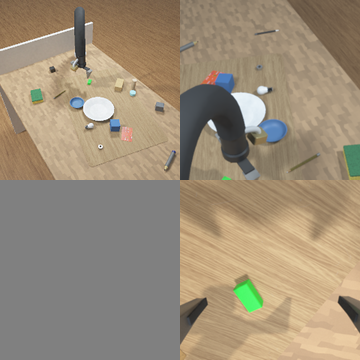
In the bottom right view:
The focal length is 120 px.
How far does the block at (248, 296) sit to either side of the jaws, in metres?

My estimate is 0.031 m left.

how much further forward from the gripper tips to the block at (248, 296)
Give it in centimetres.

Roughly 5.7 cm ahead of the tips.

